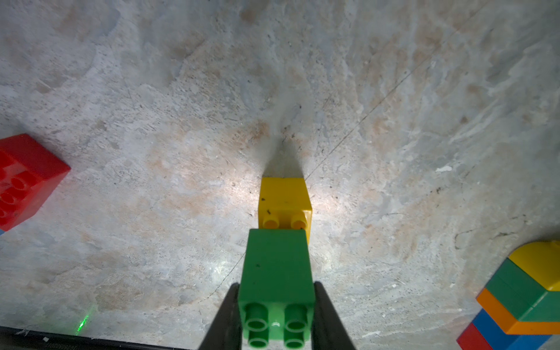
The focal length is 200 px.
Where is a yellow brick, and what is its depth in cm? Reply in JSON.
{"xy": [283, 199], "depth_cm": 12.7}
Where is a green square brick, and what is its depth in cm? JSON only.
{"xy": [276, 264], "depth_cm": 9.2}
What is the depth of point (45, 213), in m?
0.163
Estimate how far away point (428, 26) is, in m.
0.108
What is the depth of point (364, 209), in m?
0.160
